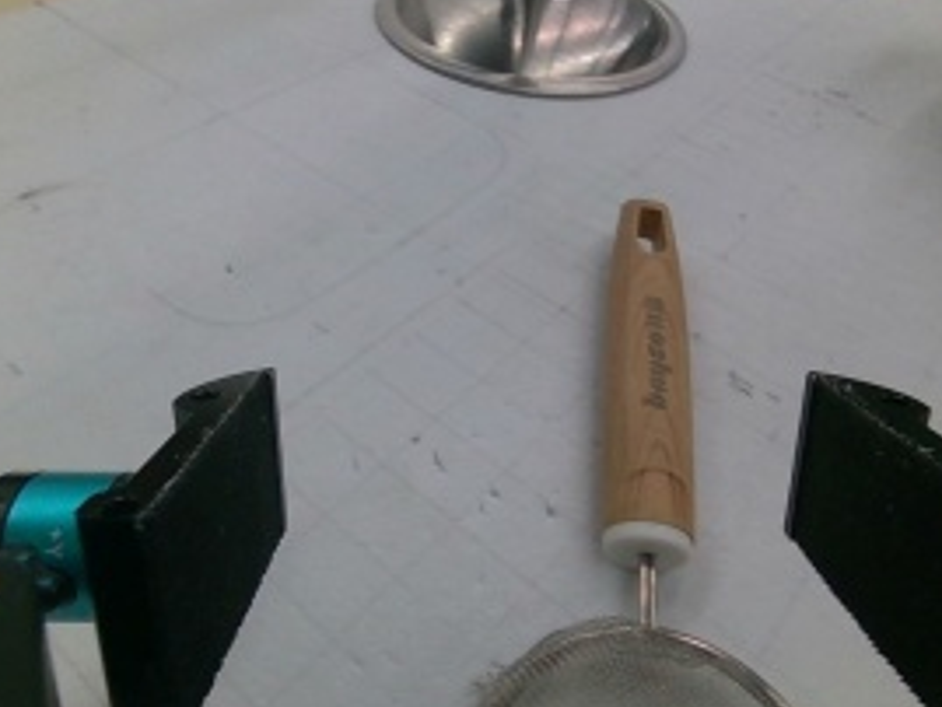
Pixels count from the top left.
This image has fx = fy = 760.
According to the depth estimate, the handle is 0.188 m from the camera.
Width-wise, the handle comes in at 0.021 m.
